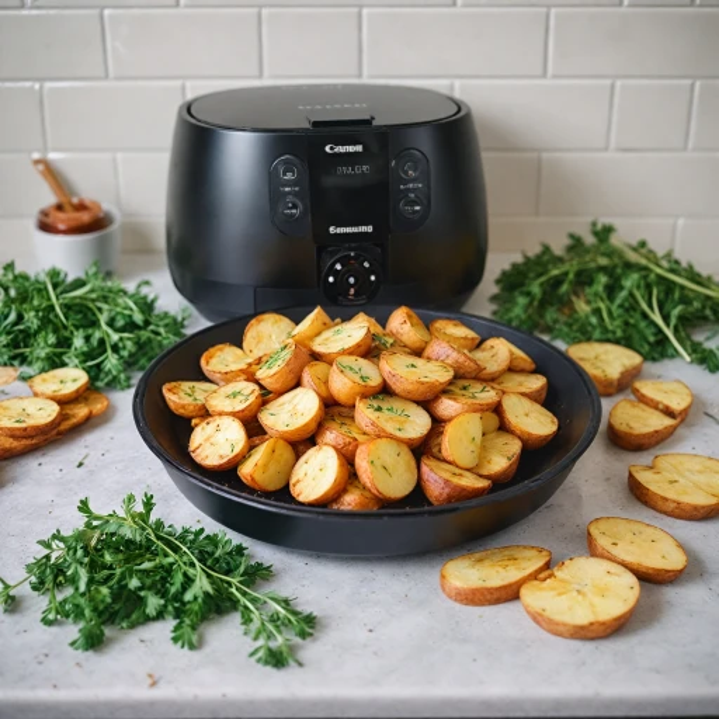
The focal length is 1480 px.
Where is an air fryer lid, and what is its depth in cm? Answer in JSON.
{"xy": [322, 107], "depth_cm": 114.8}
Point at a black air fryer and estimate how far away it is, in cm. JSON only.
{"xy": [325, 200], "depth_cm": 111.3}
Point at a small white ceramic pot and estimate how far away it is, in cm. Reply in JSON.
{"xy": [79, 247], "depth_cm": 128.2}
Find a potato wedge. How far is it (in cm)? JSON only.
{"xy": [582, 598], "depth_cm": 85.4}
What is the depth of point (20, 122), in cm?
132.7
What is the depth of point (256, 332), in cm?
106.4
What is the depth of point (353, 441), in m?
0.918
